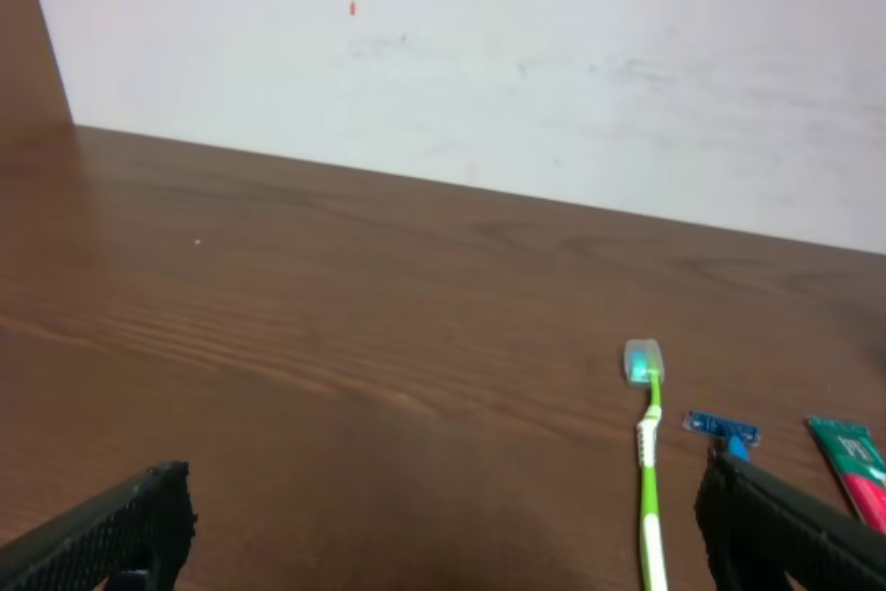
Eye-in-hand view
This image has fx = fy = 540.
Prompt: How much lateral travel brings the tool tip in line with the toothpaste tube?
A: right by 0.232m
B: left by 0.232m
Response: A

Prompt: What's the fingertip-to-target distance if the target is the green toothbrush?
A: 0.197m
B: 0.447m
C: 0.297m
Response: C

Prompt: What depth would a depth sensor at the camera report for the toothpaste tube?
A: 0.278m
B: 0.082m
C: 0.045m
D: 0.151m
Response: A

